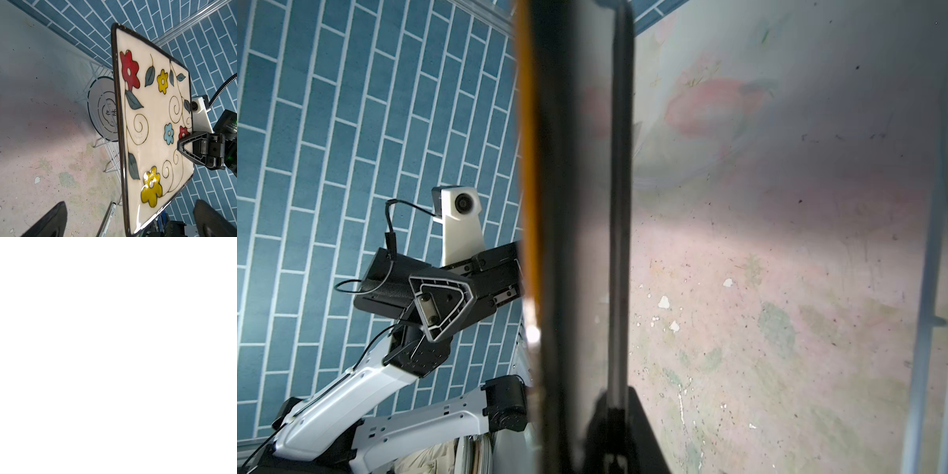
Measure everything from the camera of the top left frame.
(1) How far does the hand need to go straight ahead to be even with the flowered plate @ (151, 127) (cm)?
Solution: 9.4 centimetres
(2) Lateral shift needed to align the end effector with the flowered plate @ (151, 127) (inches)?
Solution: 1.1 inches to the right
